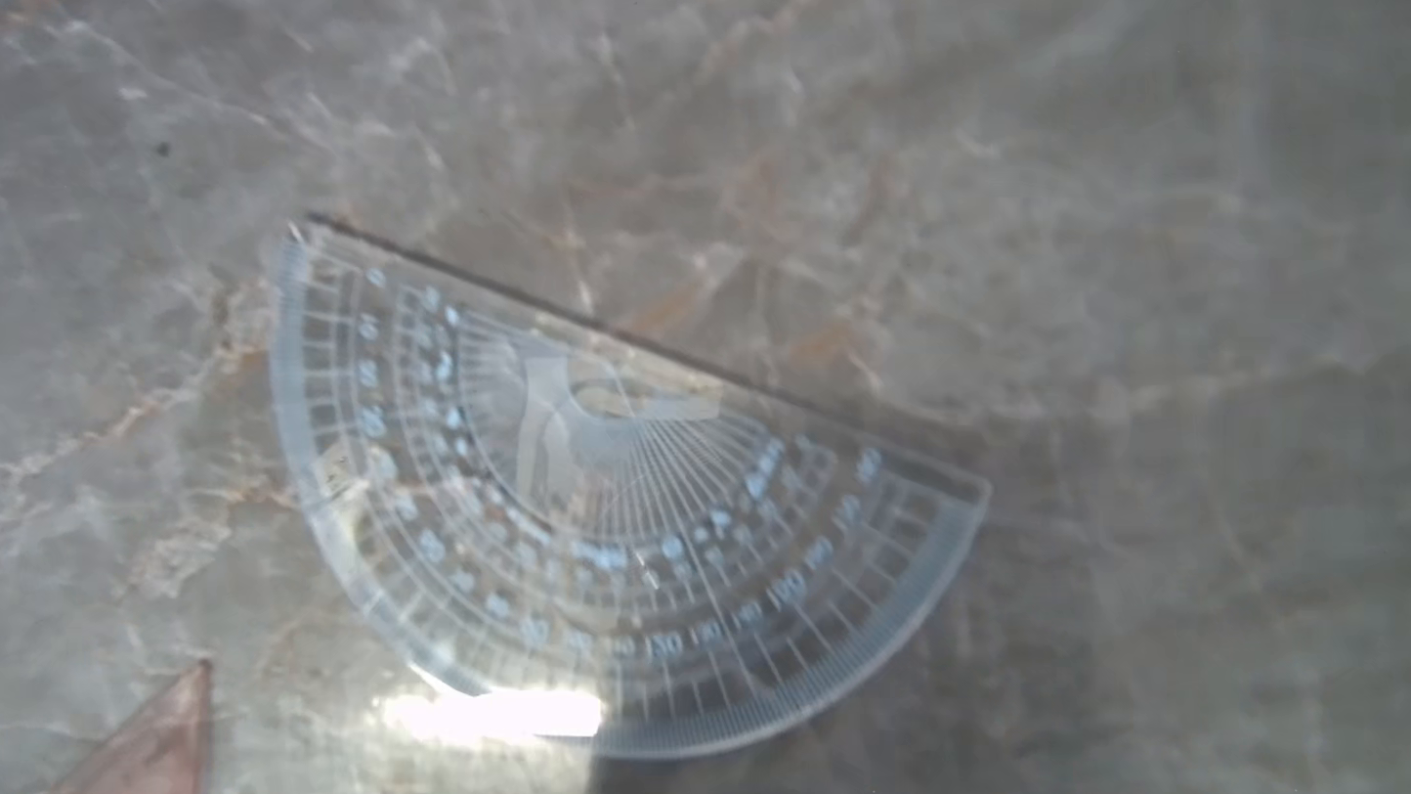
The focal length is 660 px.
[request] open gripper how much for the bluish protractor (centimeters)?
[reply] Roughly 5.4 cm
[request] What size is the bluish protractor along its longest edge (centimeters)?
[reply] Roughly 10.0 cm
